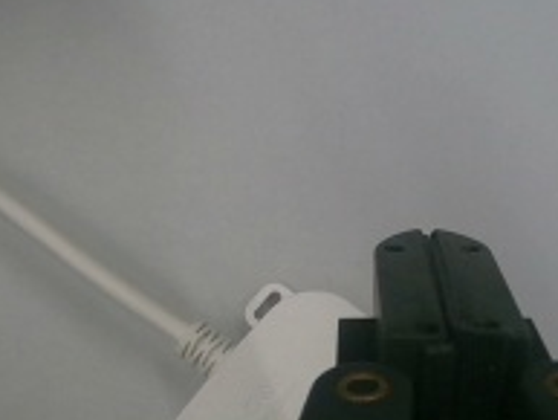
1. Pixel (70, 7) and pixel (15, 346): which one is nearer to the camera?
Between pixel (70, 7) and pixel (15, 346), the one that comes first in depth is pixel (15, 346).
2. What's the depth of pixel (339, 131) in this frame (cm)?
The distance from the camera to pixel (339, 131) is 23.5 centimeters.
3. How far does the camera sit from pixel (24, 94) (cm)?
In camera coordinates, pixel (24, 94) has a depth of 24.6 centimeters.
